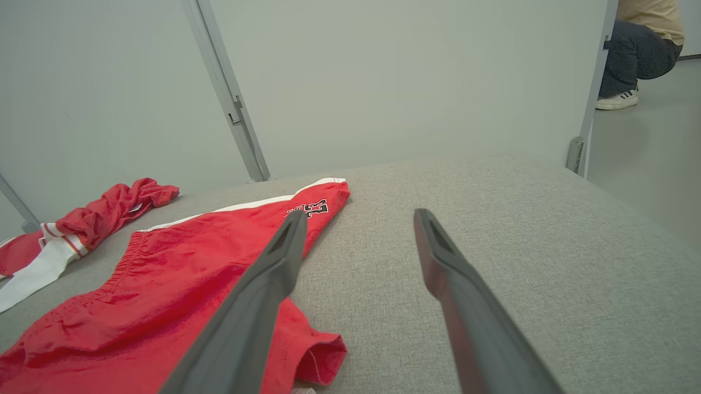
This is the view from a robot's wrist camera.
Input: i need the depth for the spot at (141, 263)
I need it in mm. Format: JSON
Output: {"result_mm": 306}
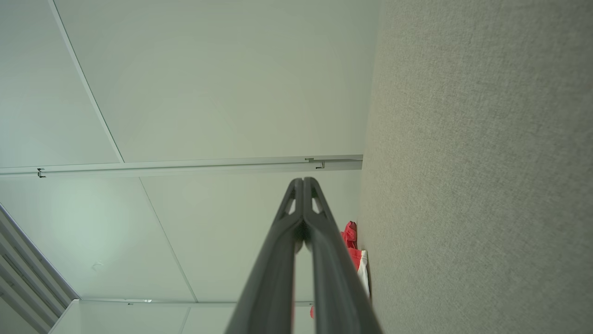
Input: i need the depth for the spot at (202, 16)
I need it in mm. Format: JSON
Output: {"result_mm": 634}
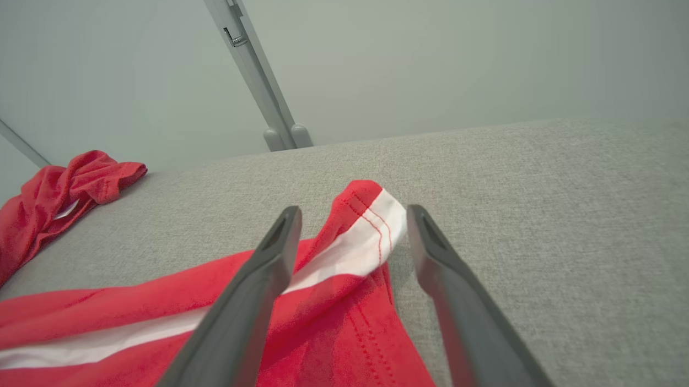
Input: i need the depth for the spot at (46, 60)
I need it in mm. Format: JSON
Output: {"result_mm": 584}
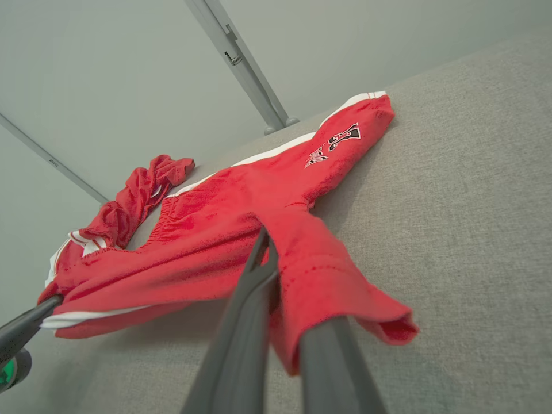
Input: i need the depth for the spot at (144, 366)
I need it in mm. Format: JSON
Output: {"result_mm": 240}
